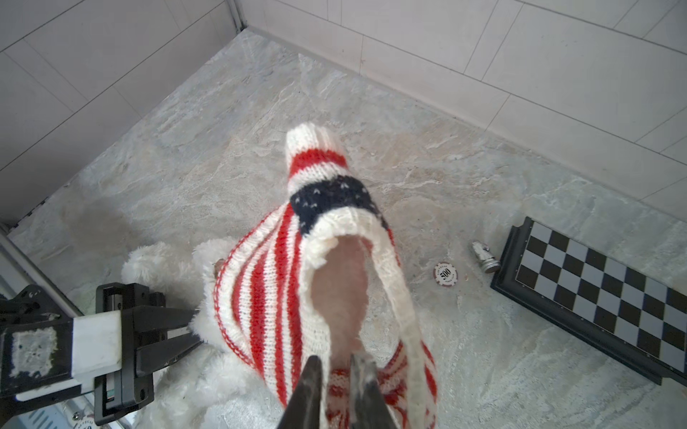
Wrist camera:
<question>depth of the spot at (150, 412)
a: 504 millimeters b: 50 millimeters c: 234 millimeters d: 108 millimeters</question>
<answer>c: 234 millimeters</answer>
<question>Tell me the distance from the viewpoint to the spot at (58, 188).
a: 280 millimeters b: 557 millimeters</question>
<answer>b: 557 millimeters</answer>
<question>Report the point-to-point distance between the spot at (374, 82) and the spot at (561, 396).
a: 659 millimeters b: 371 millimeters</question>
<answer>a: 659 millimeters</answer>
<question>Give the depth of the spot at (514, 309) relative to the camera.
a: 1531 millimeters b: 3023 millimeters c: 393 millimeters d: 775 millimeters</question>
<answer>c: 393 millimeters</answer>
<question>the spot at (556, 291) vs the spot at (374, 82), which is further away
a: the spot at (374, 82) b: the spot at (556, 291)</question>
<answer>a: the spot at (374, 82)</answer>
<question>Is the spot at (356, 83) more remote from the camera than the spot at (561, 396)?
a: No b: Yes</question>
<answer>b: Yes</answer>
